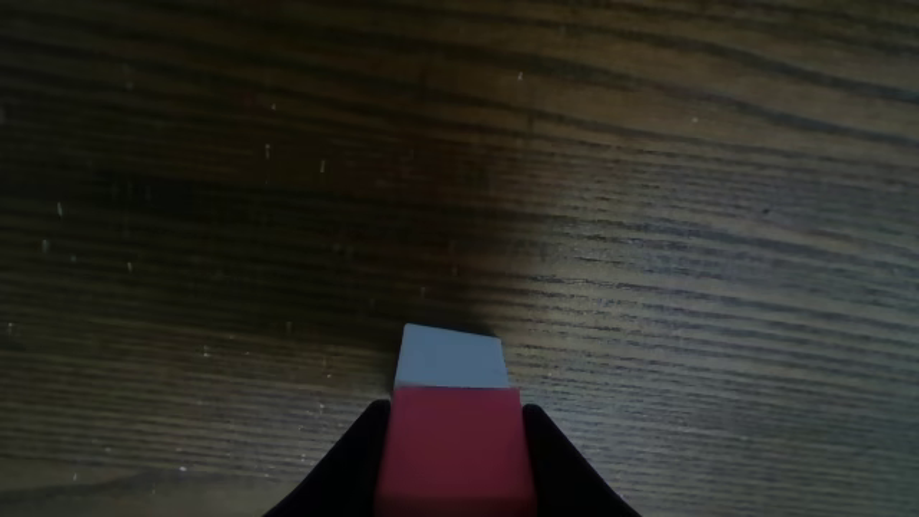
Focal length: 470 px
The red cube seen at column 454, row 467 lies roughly 26 mm from the fingertips.
